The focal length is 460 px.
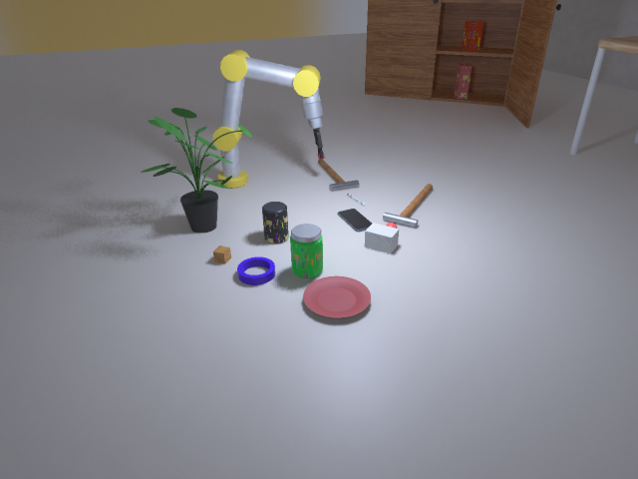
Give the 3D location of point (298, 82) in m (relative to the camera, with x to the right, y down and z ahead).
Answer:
(-0.069, -0.529, 1.555)

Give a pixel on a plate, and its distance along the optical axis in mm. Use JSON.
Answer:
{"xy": [337, 296], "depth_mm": 1155}

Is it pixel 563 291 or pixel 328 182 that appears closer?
pixel 563 291

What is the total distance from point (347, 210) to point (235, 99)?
21.52 inches

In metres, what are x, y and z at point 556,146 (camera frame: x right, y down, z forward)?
(1.082, -0.424, 2.100)

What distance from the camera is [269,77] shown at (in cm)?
155.9

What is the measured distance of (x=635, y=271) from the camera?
48.72 inches

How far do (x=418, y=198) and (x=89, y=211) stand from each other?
113.9cm

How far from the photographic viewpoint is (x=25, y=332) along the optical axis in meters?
1.062

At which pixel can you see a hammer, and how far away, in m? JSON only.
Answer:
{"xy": [337, 178], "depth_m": 1.758}

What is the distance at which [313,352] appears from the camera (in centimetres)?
99.4

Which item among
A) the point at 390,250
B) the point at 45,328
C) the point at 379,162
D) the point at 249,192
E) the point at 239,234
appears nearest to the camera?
the point at 45,328

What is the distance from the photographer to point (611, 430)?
2.685ft

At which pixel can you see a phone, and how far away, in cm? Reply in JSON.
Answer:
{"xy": [355, 220], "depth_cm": 149.6}

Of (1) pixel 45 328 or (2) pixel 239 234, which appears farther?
(2) pixel 239 234

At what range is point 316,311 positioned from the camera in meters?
1.089

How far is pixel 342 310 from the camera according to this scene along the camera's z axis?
43.62 inches

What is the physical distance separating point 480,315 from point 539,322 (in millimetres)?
130

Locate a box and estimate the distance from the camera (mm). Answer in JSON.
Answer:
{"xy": [381, 238], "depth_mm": 1322}

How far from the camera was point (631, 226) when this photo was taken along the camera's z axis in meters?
1.453

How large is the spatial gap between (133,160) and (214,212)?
0.806 metres
